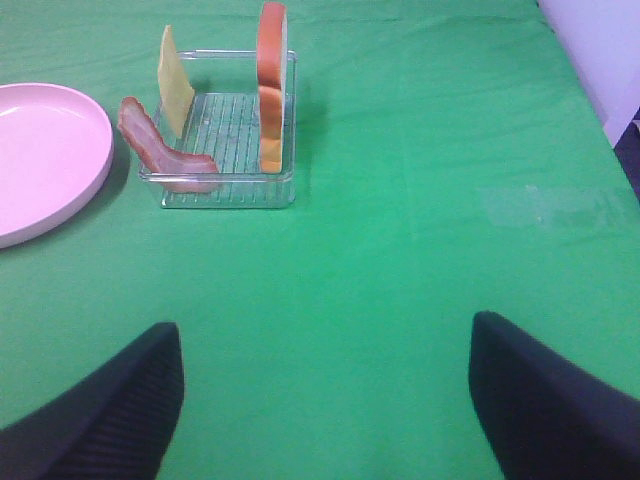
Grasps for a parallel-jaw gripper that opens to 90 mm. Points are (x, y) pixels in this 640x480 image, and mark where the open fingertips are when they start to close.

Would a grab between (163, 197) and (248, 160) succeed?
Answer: No

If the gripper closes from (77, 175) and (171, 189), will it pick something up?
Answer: No

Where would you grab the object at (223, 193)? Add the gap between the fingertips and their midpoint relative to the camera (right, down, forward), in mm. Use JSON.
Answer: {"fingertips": [[194, 147], [197, 214]], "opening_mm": 88, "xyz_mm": [-118, -41, 473]}

